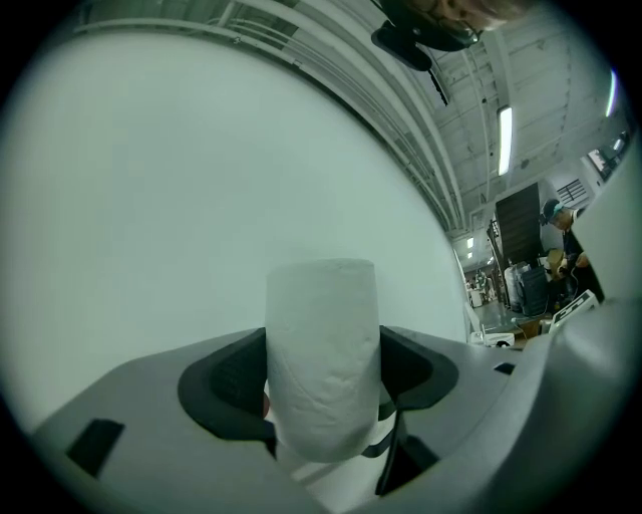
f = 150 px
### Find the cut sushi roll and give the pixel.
This photo doesn't show any cut sushi roll.

